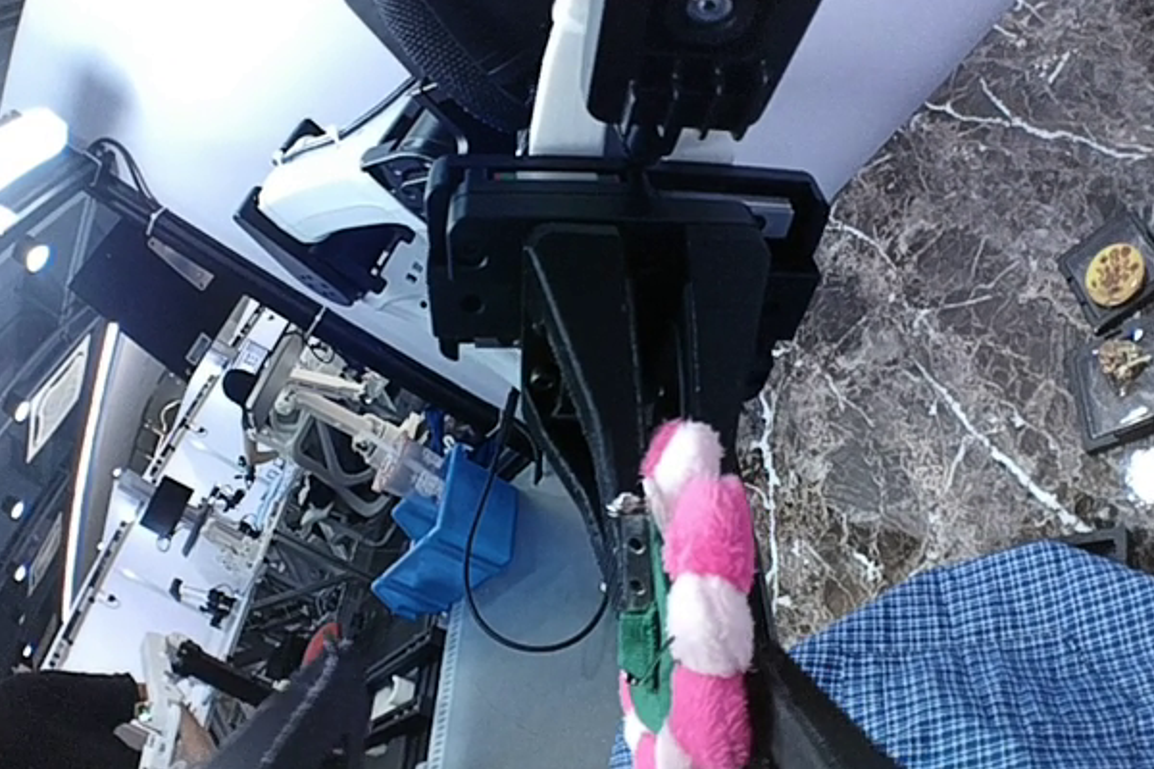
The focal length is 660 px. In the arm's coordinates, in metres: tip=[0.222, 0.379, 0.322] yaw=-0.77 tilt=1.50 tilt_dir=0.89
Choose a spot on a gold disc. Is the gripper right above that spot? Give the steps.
Gold disc: at (1118, 266)
Going straight down, the gripper lands at: (641, 708)
Offset right in the picture ≈ 0.200 m
Offset up in the picture ≈ 0.227 m
Picture right, in the arm's axes = (cos(yaw), sin(yaw)) = (cos(-0.77), sin(-0.77)) = (0.718, -0.696)
Picture up, in the arm's axes = (-sin(yaw), cos(yaw)) = (0.696, 0.718)
Move = offset right × picture right + offset up × picture up = 0.200 × (0.718, -0.696) + 0.227 × (0.696, 0.718) = (0.302, 0.024) m
Target = tip + move = (0.222, 0.379) + (0.302, 0.024) = (0.524, 0.403) m
Length of the move = √(0.302² + 0.024²) = 0.303 m
Lined up (within 0.02 m)? 0.303 ≥ 0.02, so no
